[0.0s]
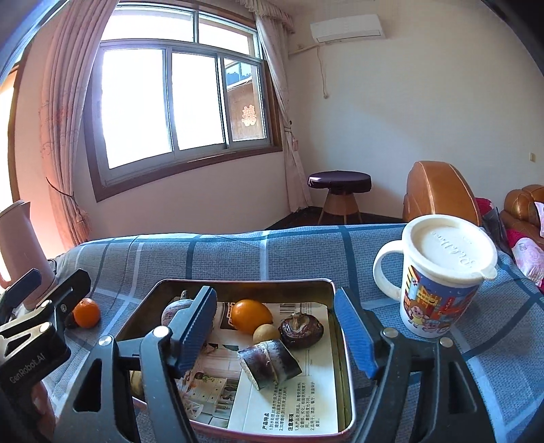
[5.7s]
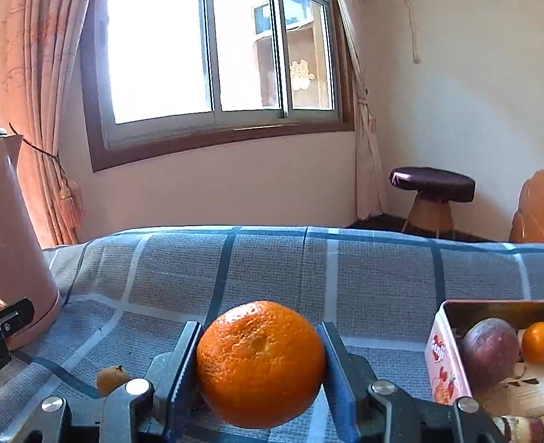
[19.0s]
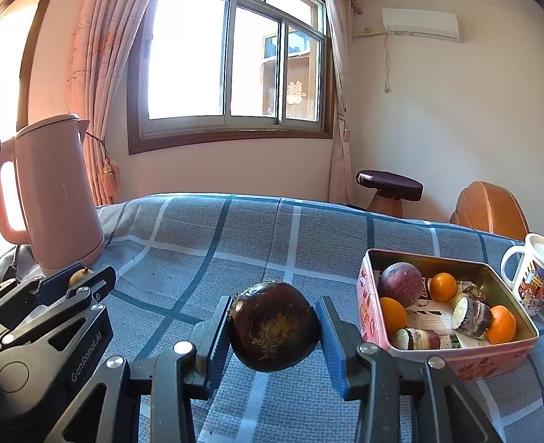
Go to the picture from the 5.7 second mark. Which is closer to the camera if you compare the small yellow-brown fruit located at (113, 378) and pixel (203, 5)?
The small yellow-brown fruit located at (113, 378).
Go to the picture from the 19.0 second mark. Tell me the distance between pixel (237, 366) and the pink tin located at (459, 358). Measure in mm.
179 millimetres.
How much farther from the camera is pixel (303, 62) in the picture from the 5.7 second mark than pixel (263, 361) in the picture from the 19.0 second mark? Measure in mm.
1744 millimetres.
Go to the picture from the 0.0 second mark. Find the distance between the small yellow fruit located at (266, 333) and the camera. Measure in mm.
170 millimetres.
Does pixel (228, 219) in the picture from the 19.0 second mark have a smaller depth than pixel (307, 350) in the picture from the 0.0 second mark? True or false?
False.
